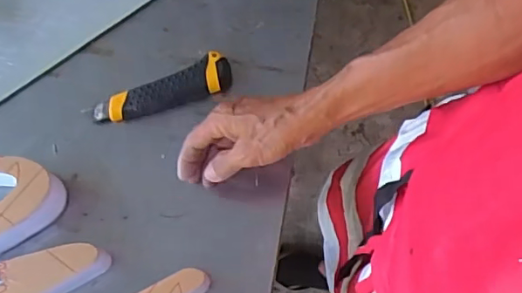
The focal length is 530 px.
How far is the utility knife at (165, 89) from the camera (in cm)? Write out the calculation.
Opposite edges: (96, 123), (229, 62)
Physical size parallel to the image plane ≈ 15.9 cm
Size in the image = √((229 − 96)² + (123 − 62)²) = 146 px
Distance from the camera = focal length × physical size / size in the image = 530 × 15.9 / 146 = 57.7 cm
